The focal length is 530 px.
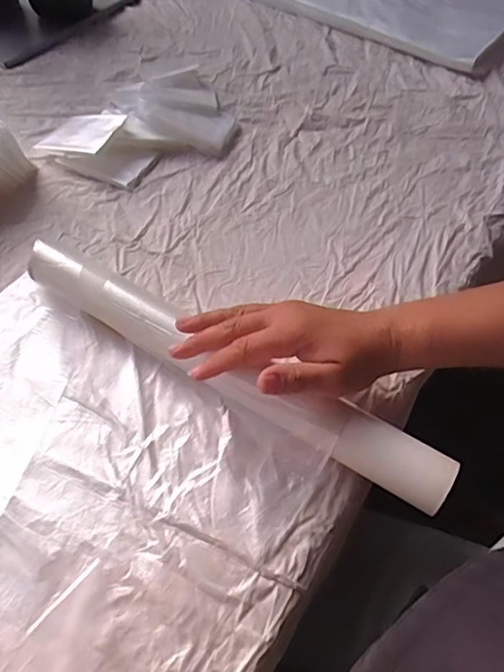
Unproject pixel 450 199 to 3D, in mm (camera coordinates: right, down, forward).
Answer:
(203, -139, 544)

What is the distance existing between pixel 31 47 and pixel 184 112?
30.9 cm

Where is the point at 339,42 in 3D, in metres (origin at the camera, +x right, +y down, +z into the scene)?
(0.116, -0.390, 0.707)

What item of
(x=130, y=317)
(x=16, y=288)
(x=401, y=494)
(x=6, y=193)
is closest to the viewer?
(x=401, y=494)

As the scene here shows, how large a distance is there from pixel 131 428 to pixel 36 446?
0.222 ft

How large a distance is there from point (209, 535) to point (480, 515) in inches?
11.79

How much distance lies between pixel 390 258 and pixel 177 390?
0.234 metres

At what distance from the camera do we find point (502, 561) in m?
0.167

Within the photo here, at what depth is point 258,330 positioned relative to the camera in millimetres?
352

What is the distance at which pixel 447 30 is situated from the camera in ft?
2.308

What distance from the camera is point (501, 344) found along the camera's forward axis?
352mm

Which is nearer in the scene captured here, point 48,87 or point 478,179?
point 478,179

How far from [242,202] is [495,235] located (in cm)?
25.3

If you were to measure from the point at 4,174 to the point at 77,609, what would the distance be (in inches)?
15.56

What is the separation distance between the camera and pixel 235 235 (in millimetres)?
510

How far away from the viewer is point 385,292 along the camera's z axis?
46.8 cm

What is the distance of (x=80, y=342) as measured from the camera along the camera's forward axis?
43.1 centimetres

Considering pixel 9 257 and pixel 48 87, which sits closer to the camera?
pixel 9 257

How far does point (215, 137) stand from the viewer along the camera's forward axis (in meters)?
0.575

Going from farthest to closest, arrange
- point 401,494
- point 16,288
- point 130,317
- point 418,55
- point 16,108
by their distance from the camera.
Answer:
1. point 418,55
2. point 16,108
3. point 16,288
4. point 130,317
5. point 401,494

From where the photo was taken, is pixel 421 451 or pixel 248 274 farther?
pixel 248 274

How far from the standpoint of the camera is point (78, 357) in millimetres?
422

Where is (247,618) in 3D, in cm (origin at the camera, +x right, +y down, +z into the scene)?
(-0.3, 17.2, 32.4)
